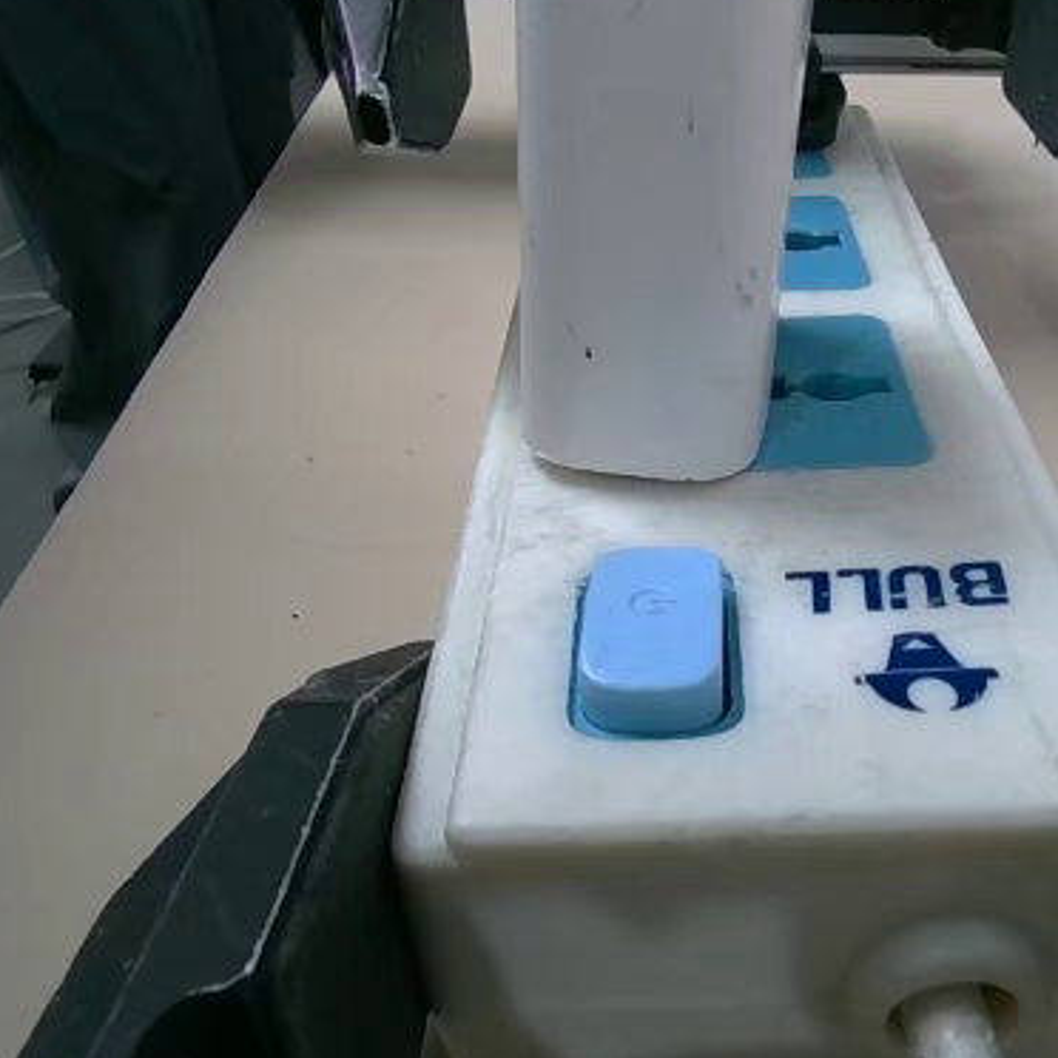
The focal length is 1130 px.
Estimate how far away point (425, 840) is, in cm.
7.2
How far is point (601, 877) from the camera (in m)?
0.072
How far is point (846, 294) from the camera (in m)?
0.131
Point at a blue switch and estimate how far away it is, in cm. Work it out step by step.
Location: (652, 672)
Opposite edges: (578, 641), (723, 641)
Apparent span = 723 - 578 = 145 px
Real span: about 1.0 cm
Depth = focal length * real span / apparent span = 1130 * 1.0 / 145 = 7.8 cm
